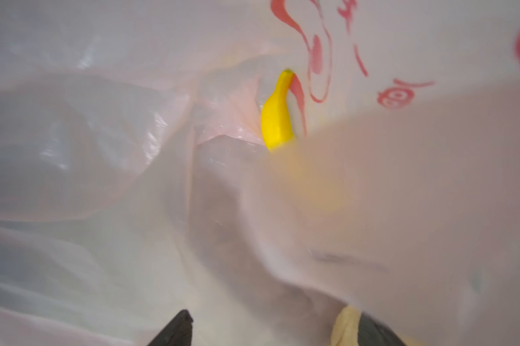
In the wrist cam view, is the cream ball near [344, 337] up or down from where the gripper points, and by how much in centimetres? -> 9.4 cm down
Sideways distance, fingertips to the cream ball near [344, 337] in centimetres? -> 5.8 cm right
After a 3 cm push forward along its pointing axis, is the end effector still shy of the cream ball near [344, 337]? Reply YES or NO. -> YES
